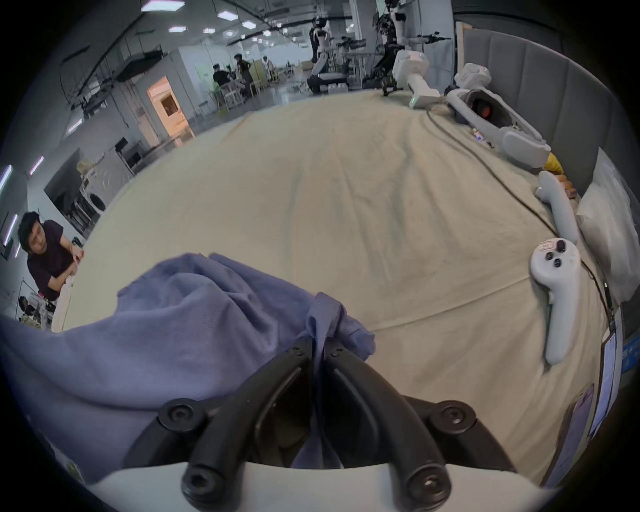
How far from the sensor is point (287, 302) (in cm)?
14.0

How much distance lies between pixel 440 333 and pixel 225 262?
19.2 cm

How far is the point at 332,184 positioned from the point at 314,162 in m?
0.063

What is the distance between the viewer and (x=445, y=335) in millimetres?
110

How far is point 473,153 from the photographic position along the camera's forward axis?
0.218m

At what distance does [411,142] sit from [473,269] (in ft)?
0.745

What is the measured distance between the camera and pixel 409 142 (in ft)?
0.811

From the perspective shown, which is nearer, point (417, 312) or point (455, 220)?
point (417, 312)

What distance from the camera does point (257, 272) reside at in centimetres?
15.6

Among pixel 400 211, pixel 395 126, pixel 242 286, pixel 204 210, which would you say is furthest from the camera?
pixel 395 126

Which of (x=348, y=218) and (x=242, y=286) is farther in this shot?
(x=348, y=218)

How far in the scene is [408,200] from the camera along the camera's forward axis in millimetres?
181

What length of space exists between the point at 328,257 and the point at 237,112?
4.644 metres

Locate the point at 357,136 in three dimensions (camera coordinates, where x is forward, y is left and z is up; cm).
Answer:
(27.7, -6.3, 20.4)

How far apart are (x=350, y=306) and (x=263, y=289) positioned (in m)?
0.071

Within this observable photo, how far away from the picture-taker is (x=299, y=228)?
0.184 meters

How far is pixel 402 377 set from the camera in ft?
0.338

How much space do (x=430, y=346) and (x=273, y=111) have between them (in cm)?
70.2

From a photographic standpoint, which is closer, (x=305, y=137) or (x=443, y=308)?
(x=443, y=308)

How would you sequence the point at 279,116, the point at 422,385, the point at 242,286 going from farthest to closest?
the point at 279,116 → the point at 242,286 → the point at 422,385

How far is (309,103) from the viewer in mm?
484

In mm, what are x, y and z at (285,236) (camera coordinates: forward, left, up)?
(182, 34, 20)

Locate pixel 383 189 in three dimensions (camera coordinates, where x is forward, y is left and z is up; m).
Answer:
(0.194, -0.070, 0.074)
